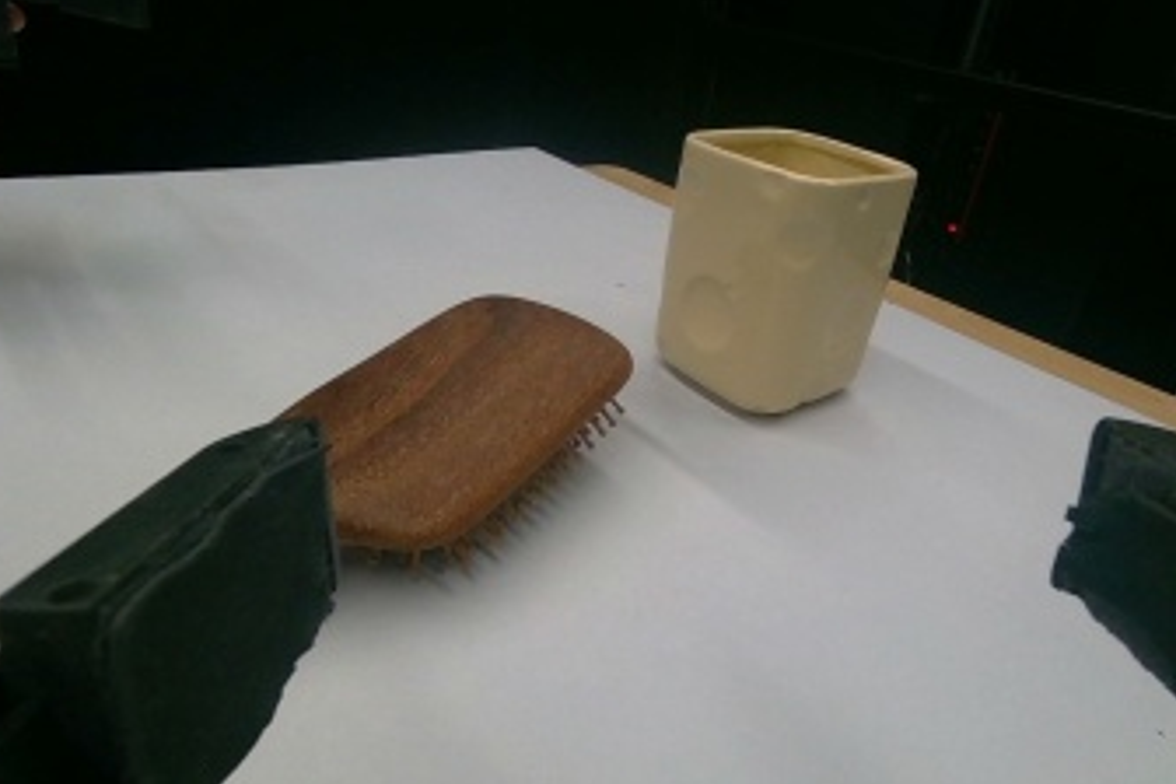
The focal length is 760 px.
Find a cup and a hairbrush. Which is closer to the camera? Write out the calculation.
Cup: pixel (789, 201), depth ≈ 28.8 cm
Hairbrush: pixel (460, 418), depth ≈ 23.5 cm
Comparison: 23.5 < 28.8
Closer: hairbrush
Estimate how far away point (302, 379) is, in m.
0.327
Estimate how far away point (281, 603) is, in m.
0.074
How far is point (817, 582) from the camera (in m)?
0.255
